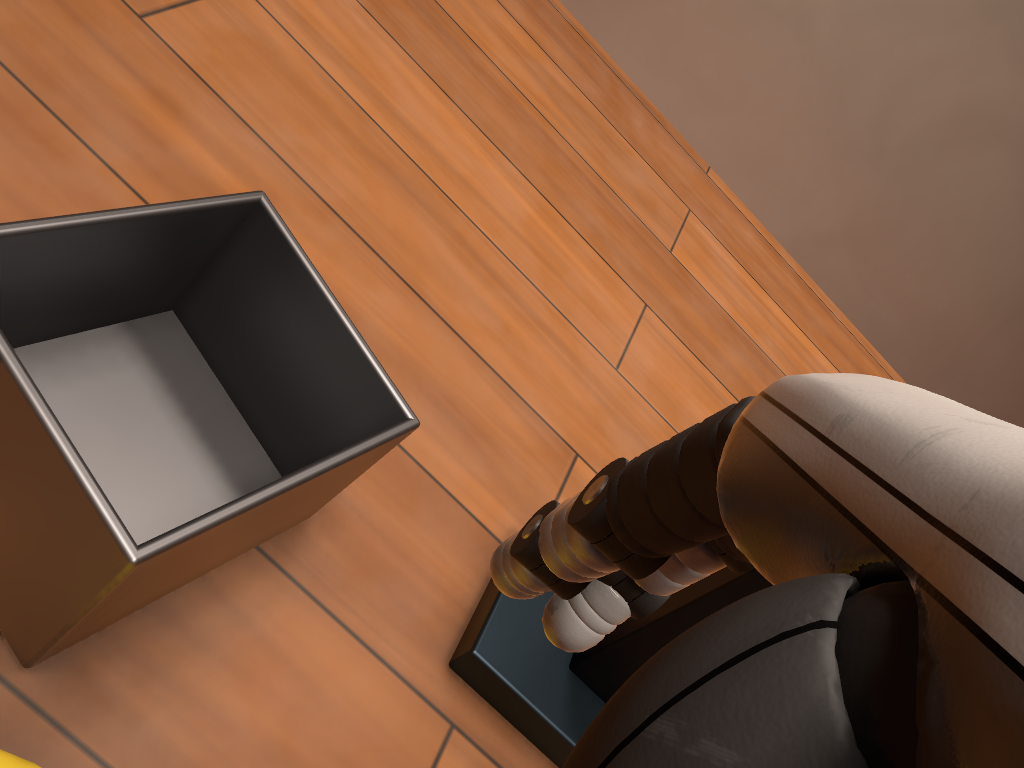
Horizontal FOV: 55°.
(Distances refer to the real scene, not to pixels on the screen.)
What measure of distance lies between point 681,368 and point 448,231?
0.695 ft

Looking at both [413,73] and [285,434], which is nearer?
[285,434]

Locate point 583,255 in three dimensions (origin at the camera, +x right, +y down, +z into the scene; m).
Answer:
(0.051, -0.092, 0.699)

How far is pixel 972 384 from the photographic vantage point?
274.2cm

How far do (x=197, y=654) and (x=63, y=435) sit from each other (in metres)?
0.114

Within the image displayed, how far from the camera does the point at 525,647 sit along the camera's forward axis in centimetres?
42.6

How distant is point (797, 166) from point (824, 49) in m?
0.303

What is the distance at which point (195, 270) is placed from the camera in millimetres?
390

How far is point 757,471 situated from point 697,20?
258.8 cm

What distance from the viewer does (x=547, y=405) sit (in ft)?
1.864

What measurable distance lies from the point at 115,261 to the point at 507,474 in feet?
0.770

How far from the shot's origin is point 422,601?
0.425 metres

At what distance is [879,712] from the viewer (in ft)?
0.252

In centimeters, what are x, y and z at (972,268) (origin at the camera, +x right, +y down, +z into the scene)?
(121.8, -30.5, 258.3)

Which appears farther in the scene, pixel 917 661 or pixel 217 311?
pixel 217 311

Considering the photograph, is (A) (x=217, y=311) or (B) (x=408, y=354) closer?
(A) (x=217, y=311)

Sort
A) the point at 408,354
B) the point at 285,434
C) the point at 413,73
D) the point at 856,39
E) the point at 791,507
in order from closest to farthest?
the point at 791,507
the point at 285,434
the point at 408,354
the point at 413,73
the point at 856,39

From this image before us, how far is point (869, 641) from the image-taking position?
3.16 inches

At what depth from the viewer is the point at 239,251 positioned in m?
0.383

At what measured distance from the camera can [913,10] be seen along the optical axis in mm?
2325

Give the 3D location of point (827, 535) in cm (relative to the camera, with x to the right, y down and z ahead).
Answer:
(3.2, 1.5, 9.8)

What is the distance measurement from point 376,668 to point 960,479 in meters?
0.335

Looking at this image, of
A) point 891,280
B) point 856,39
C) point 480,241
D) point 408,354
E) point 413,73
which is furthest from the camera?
point 891,280
